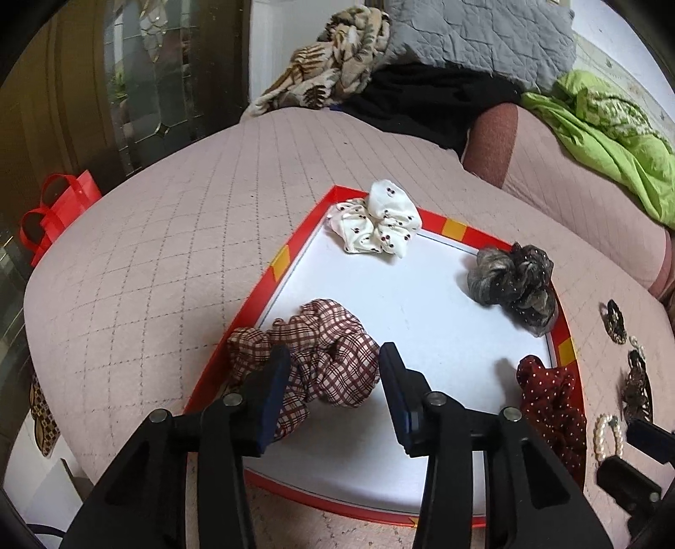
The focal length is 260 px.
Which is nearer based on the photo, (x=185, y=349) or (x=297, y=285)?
(x=185, y=349)

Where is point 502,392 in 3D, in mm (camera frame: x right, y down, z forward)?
(126, 83, 154)

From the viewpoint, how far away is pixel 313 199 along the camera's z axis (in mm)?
302

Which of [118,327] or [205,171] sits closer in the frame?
[118,327]

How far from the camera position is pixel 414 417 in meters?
0.071

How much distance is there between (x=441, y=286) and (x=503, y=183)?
17.54 inches

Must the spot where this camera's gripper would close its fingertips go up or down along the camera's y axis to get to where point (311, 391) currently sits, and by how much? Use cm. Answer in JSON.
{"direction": "down", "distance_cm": 2.3}

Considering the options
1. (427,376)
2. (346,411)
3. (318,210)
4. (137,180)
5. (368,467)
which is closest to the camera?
(368,467)

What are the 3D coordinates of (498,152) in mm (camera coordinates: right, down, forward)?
(363, -291, 443)

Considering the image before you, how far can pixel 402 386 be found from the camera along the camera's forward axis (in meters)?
0.085

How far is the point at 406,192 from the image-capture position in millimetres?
346

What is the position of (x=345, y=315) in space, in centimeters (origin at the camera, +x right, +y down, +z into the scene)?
(0.6, 1.9, 15.2)

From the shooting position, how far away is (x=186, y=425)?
0.065 metres

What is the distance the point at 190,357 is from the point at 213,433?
0.373ft

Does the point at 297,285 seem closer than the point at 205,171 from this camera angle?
Yes

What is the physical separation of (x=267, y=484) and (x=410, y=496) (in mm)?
80

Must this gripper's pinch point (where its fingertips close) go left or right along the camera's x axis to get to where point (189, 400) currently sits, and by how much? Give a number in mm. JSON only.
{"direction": "left", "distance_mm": 74}

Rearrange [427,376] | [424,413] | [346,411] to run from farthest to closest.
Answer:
[427,376]
[346,411]
[424,413]

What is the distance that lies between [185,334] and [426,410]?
0.543 ft

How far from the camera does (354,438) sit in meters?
0.129

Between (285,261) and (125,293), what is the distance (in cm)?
15.6

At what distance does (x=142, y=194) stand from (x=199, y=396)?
0.351 meters

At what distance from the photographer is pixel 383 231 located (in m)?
0.208

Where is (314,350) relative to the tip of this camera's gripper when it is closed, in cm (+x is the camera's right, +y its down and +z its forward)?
(-1.1, 0.1, 0.4)

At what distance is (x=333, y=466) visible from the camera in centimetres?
11.7

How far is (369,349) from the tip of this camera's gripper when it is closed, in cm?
1.9

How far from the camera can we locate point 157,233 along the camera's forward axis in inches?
9.35
